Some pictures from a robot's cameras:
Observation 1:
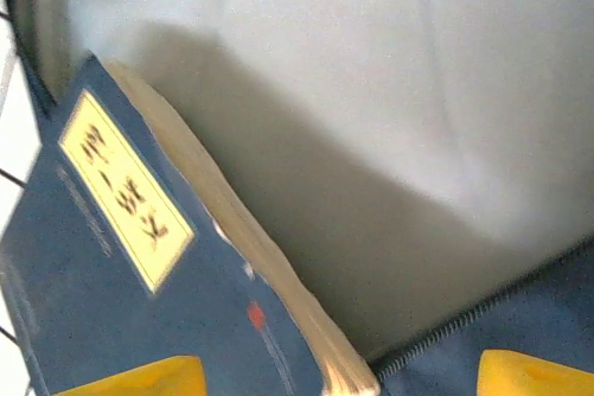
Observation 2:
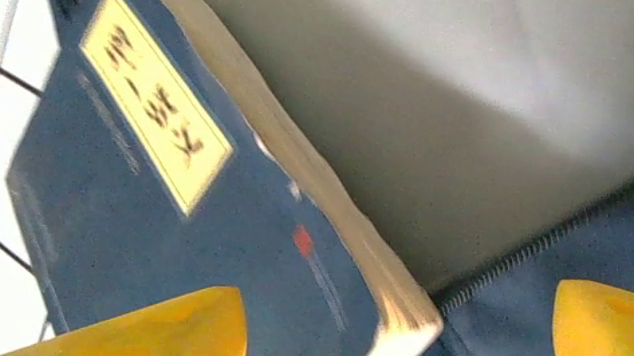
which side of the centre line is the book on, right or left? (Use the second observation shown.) left
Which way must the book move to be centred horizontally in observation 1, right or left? right
